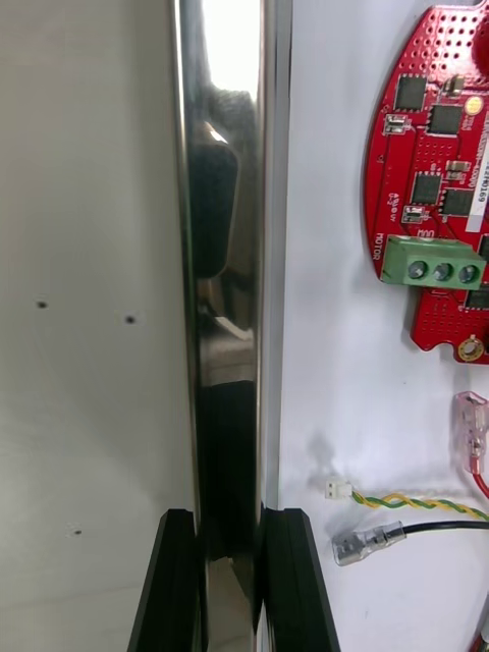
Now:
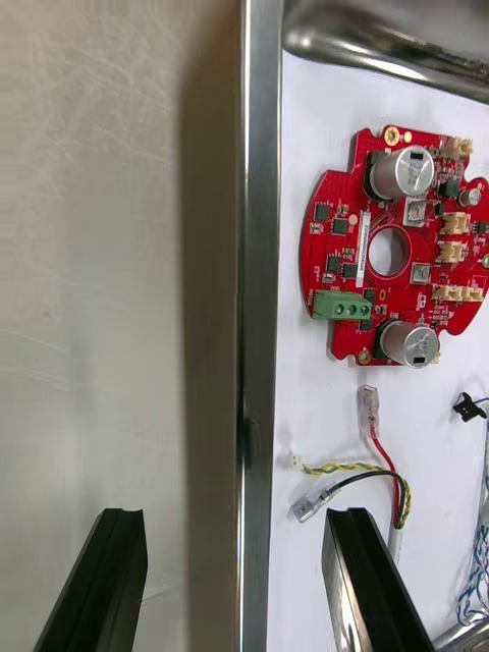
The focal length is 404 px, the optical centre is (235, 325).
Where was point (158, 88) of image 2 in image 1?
out of view
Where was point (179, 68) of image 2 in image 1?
out of view
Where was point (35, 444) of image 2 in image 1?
out of view
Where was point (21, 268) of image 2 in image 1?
out of view
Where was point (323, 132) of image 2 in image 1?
out of view
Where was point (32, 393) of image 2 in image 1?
out of view
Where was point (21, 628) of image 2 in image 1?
out of view
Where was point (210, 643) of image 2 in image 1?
out of view
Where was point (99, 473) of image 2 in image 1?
out of view
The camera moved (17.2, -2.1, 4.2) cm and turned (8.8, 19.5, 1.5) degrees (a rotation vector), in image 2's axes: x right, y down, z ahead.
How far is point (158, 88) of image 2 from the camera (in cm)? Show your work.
Same point in image 1: out of view, so can't triangulate
Estimated depth: about 11.7 cm
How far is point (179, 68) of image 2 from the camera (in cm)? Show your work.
Same point in image 1: out of view, so can't triangulate
Estimated depth: about 11.9 cm
